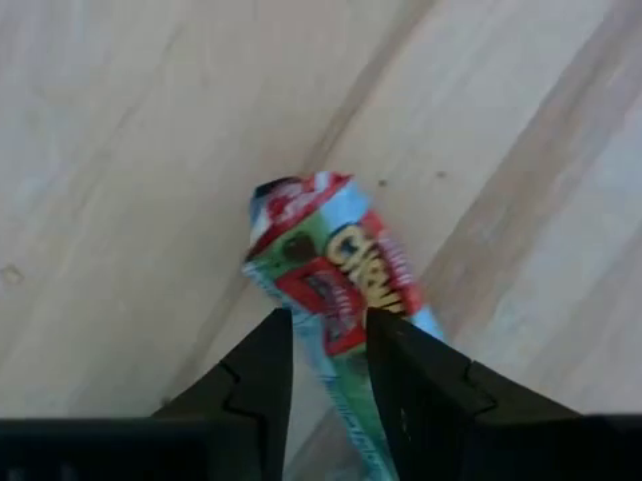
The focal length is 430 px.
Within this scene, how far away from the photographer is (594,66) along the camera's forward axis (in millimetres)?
127

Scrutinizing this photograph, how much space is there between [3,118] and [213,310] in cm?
8.2

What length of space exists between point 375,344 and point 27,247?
10.6 centimetres

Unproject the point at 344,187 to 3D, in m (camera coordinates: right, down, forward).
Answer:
(0.005, -0.012, 0.104)

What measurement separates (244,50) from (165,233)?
5.7 cm

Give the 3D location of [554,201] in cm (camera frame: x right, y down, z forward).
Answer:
(6.9, -1.2, 13.4)

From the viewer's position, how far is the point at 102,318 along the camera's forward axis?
0.13 meters

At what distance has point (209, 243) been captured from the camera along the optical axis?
12.8 centimetres

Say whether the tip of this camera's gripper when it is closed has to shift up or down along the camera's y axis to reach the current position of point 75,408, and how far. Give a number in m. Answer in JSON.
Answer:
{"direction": "down", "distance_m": 0.036}

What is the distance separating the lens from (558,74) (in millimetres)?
127

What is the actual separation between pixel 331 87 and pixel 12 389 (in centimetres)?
13.9

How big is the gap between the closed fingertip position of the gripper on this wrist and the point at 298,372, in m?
0.04

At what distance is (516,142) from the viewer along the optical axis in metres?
0.13

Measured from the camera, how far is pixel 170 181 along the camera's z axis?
12.3 centimetres

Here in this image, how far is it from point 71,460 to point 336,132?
4.18 inches

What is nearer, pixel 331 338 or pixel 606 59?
pixel 331 338

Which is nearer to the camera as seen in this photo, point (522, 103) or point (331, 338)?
point (331, 338)

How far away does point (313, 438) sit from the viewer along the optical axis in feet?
0.47

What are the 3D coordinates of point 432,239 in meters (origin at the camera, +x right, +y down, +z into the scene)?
(0.033, 0.000, 0.134)

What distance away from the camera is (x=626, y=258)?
0.460 ft

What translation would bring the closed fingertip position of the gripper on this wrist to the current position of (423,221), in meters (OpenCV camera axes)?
(0.029, -0.026, 0.022)

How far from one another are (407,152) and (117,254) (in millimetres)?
91

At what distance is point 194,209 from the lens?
0.13 metres

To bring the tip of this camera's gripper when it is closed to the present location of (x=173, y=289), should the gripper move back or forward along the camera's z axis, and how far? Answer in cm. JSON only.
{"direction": "forward", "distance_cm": 2.0}
